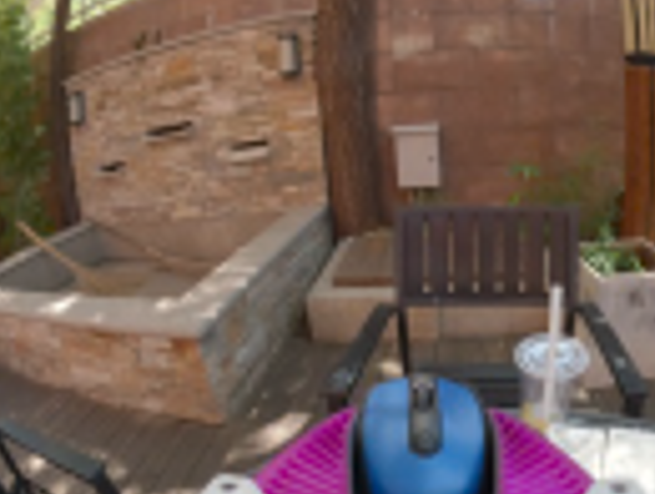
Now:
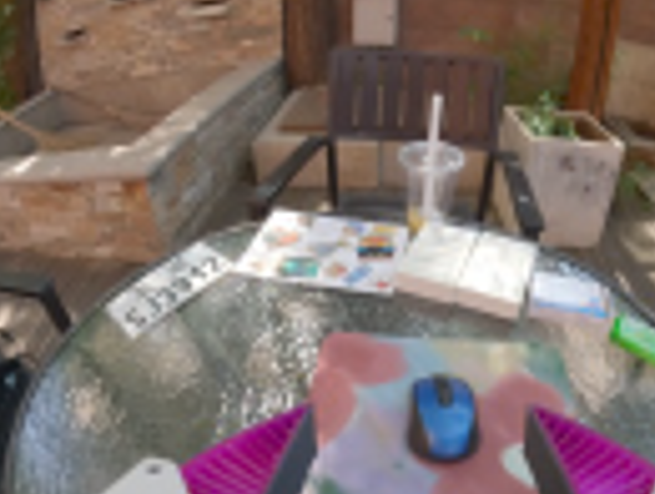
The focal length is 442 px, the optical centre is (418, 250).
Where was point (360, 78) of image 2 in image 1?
[427, 240]
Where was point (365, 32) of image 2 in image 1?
[410, 176]
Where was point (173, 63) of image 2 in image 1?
[215, 207]
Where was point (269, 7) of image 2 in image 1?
[310, 151]
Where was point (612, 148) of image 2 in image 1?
out of view
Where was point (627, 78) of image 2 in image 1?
out of view
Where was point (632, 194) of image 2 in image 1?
out of view
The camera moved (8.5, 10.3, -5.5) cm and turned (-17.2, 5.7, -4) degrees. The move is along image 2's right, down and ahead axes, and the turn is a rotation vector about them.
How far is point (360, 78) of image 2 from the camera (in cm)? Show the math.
In image 1: (427, 240)
Lens distortion: too large to triangulate
Estimated depth ≈ 111.7 cm
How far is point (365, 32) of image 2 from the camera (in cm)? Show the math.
In image 1: (410, 176)
Lens distortion: too large to triangulate
Estimated depth ≈ 286.1 cm
